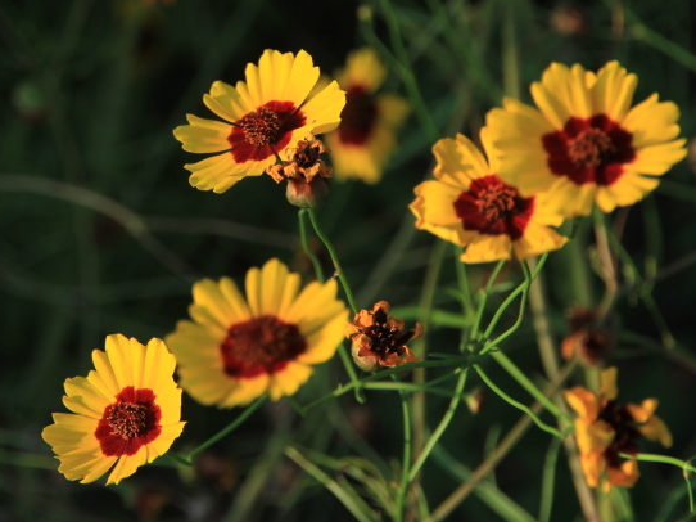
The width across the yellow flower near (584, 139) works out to 3 centimetres.
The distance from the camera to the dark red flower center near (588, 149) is 25 centimetres.
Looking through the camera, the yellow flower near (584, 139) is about 25 centimetres away.
